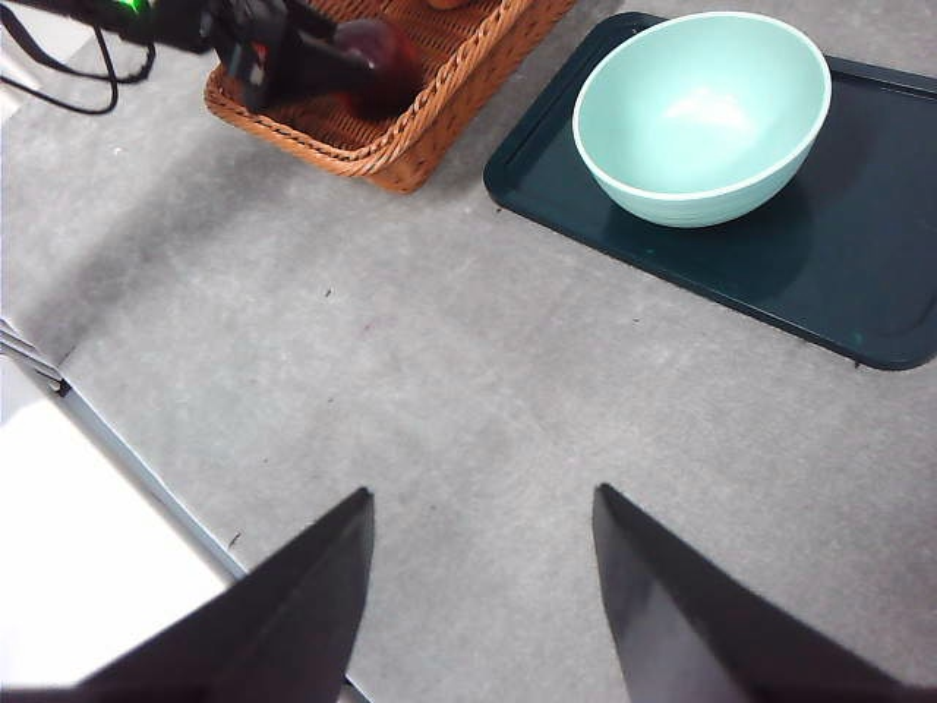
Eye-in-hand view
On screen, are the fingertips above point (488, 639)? Yes.
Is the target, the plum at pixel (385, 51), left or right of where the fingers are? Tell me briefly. The plum at pixel (385, 51)? left.
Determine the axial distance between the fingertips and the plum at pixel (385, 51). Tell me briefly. 37.3 cm from the fingertips.
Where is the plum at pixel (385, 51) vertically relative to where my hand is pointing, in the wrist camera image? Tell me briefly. Just 9.7 cm up.
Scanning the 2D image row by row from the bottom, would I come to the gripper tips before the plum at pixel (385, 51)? Yes.
